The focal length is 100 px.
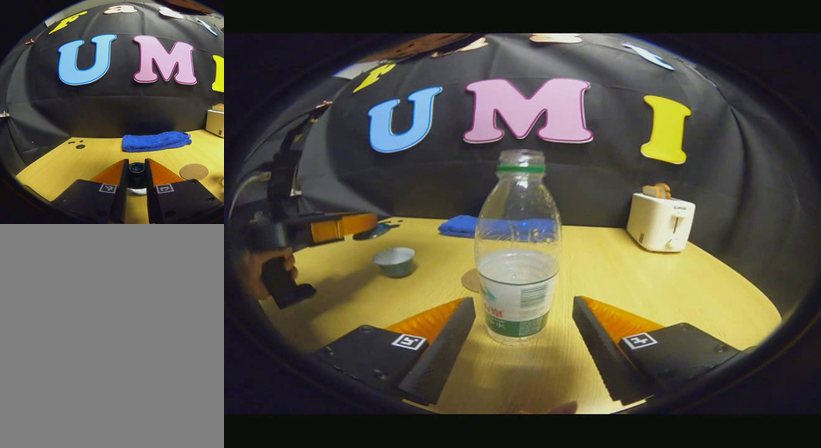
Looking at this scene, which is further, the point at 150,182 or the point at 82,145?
the point at 82,145

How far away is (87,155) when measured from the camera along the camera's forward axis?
0.380 m

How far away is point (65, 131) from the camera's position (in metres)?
0.585

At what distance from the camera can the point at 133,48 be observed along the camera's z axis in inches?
14.58

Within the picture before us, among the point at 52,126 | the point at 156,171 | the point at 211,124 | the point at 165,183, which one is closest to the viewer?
the point at 165,183

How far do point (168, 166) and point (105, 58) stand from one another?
548mm

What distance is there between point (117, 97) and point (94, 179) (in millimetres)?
404

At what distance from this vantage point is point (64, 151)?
40.8cm

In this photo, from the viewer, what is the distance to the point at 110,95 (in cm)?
45.1

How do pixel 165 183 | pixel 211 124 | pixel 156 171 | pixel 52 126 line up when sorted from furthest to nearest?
pixel 52 126 > pixel 211 124 > pixel 156 171 > pixel 165 183

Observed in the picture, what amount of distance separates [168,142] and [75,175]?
1.315 ft

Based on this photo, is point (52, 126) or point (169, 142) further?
point (52, 126)

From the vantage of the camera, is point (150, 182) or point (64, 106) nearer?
point (150, 182)

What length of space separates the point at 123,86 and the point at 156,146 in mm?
338

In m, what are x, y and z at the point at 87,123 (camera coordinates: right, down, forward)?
(-0.141, 0.070, 0.534)

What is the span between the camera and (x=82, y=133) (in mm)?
577

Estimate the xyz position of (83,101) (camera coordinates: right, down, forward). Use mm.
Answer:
(-144, -60, 478)

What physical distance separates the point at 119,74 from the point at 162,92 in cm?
21.8

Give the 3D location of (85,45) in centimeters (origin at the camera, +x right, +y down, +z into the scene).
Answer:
(-15.8, -37.4, 38.4)

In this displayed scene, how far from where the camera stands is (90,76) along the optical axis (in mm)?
414

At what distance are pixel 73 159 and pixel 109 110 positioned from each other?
12.03 inches

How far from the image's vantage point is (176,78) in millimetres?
369

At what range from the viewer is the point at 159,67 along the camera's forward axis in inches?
14.63
